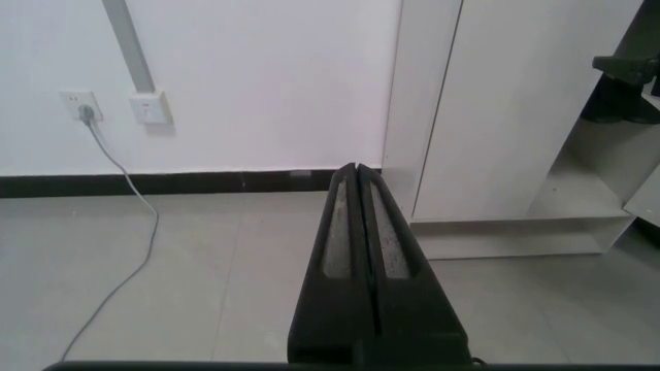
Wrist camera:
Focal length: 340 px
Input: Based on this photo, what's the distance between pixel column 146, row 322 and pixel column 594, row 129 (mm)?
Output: 994 millimetres
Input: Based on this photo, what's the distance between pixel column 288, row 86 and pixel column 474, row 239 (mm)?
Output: 522 millimetres
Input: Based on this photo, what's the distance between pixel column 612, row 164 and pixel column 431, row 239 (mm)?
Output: 399 millimetres
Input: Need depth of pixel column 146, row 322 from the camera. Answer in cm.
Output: 61.7 centimetres
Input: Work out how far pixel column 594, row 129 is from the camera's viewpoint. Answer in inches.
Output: 28.8 inches
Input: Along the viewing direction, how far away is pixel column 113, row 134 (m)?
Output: 0.756 metres
